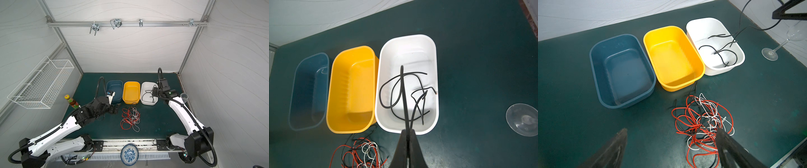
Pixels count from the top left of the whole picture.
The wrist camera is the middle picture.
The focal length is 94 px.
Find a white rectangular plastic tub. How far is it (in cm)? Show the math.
Position in the image: (434, 65)
Opposite edges: (377, 84), (437, 84)
Size in pixels = 437 − 377 = 60 px
Physical size ≈ 16.8 cm
Depth = focal length × physical size / size in pixels = 94 × 16.8 / 60 = 26.3 cm
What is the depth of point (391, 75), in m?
0.334
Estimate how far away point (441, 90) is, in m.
0.289
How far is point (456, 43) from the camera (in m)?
0.309
